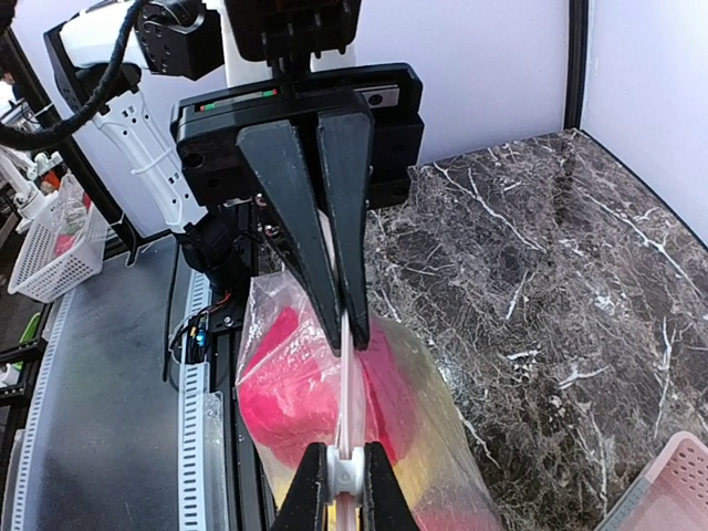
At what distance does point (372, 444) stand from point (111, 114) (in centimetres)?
44.6

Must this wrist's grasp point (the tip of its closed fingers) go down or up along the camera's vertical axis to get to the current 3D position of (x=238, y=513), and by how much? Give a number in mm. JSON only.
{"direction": "down", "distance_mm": 225}

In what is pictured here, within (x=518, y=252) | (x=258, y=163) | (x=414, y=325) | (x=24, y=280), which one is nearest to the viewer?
(x=258, y=163)

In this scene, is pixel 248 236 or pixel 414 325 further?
pixel 248 236

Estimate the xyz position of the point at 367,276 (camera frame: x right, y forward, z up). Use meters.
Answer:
(0.035, 0.545, -0.014)

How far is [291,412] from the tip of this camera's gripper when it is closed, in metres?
0.035

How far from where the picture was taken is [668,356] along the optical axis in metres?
0.340

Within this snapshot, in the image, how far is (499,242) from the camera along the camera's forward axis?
52.7 cm

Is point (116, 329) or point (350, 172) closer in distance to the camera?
point (350, 172)

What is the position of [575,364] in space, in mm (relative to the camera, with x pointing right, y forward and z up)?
(273, 378, -115)

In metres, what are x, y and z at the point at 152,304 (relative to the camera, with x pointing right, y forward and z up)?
(-0.336, 0.607, -0.067)

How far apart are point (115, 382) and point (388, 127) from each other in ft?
1.906

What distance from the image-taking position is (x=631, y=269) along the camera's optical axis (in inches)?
17.07

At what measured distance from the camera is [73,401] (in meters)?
0.502

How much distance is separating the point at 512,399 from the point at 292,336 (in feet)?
1.110

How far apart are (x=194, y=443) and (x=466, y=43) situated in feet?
2.502

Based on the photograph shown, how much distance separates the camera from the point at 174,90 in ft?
1.817

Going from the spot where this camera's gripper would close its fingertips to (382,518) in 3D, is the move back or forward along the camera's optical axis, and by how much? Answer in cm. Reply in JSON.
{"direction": "back", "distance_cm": 3.4}

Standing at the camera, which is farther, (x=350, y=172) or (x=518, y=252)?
(x=518, y=252)

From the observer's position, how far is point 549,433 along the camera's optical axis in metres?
0.338

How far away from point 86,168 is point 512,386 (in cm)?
78.7

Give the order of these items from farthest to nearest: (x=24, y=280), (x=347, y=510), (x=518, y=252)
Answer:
(x=24, y=280) > (x=518, y=252) > (x=347, y=510)

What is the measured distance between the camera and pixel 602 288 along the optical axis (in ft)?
1.412

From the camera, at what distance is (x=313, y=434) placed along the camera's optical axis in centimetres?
12.0

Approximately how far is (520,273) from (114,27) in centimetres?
54.5

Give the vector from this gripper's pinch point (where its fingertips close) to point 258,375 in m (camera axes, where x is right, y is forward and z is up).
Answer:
(-0.033, 0.044, 0.011)

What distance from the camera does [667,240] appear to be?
1.454 ft
